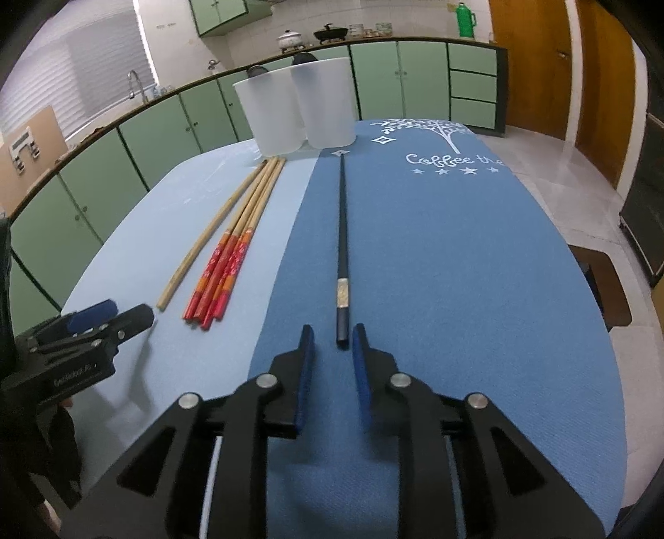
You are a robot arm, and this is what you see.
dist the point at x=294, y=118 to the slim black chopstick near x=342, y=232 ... 21.8 centimetres.
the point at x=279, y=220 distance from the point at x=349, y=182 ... 8.0 centimetres.
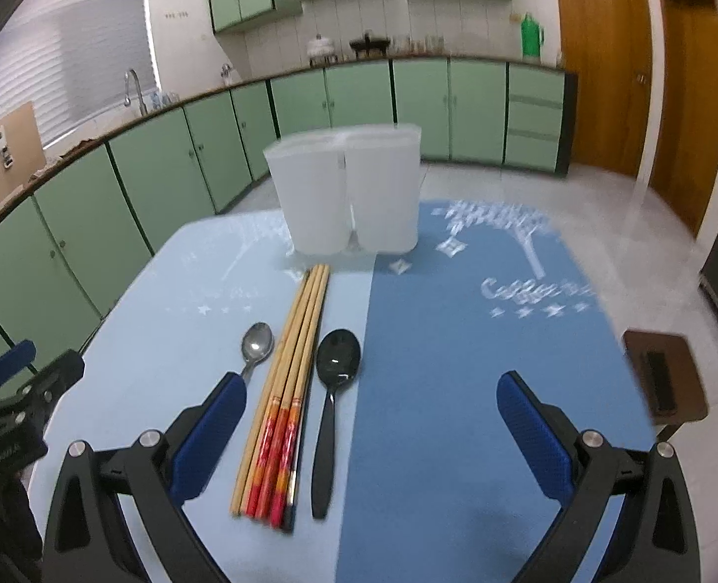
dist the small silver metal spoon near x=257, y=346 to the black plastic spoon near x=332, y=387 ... 7.9 centimetres.
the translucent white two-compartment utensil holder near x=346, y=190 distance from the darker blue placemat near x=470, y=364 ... 19.6 centimetres.
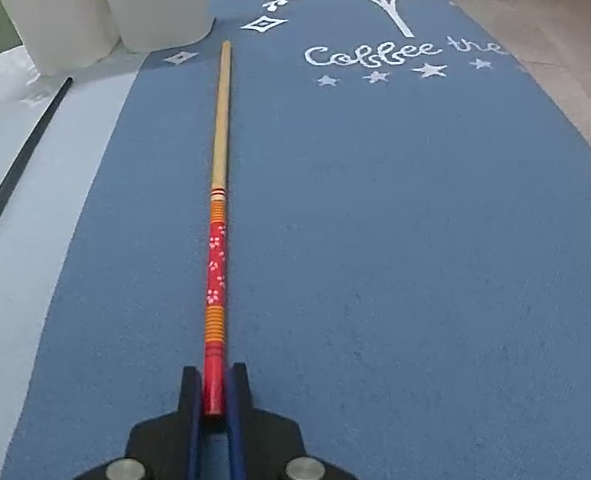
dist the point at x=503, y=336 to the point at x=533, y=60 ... 151.2 centimetres.
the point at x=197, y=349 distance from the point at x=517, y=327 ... 9.6 centimetres.
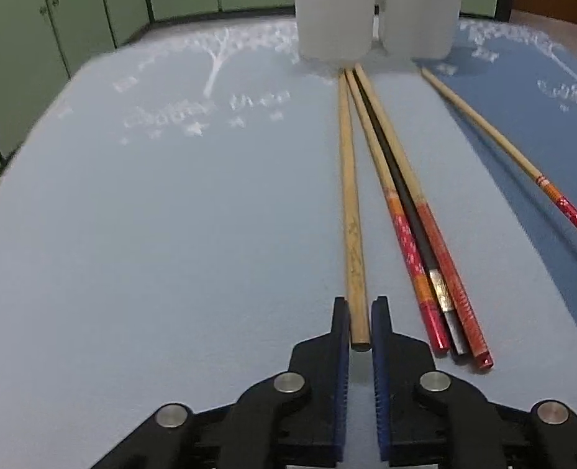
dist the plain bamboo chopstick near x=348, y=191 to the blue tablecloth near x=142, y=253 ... 10.9 centimetres.
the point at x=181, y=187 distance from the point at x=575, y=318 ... 21.3 centimetres.
